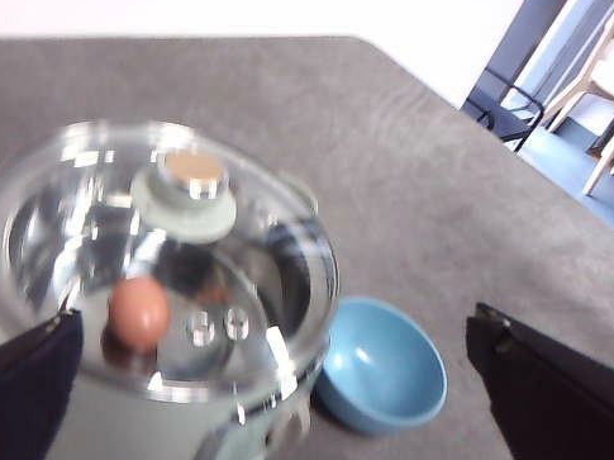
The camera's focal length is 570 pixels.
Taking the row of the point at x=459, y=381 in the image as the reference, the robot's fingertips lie above it.
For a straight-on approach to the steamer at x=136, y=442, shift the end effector 3.1 inches left and 6.5 inches down.
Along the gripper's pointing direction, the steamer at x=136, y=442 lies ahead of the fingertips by 5.6 inches.
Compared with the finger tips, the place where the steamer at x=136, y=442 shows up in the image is lower.
